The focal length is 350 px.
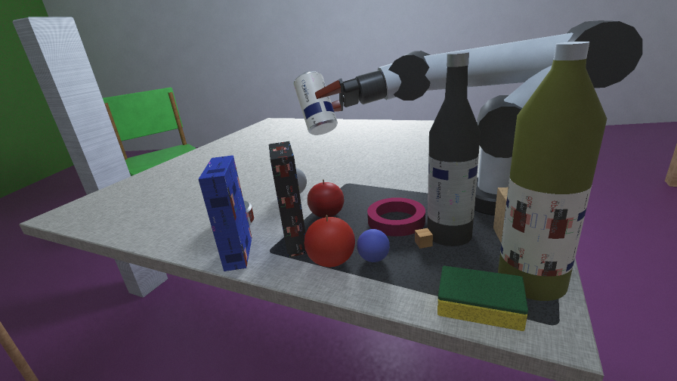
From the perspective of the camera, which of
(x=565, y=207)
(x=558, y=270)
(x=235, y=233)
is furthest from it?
(x=235, y=233)

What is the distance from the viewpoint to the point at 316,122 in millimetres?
718

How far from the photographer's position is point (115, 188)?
3.215 ft

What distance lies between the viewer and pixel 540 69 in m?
0.581

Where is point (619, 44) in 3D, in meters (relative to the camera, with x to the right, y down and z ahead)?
(0.402, -0.209, 0.499)

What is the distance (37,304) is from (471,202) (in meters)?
2.134

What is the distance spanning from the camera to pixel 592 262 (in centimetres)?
163.9

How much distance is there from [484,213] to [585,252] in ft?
4.667

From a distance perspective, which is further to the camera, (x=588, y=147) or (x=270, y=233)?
(x=270, y=233)

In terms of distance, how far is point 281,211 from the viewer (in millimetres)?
563

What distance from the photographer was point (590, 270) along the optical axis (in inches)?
62.74

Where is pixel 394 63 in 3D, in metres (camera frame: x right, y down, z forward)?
(0.115, -0.262, 0.725)

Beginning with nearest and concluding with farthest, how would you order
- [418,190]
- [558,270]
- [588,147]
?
[588,147] → [558,270] → [418,190]

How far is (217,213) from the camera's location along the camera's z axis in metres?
0.536

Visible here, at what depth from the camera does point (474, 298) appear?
16.86 inches

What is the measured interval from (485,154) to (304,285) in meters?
0.409

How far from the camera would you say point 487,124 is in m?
0.607

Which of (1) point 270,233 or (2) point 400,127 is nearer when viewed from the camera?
(1) point 270,233

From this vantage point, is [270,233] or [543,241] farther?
[270,233]

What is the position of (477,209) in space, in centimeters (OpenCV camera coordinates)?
(26.9, 3.7, 67.8)

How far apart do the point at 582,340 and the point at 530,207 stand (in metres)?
0.160

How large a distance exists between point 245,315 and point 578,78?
149.3cm

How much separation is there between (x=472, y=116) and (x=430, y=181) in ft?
0.394
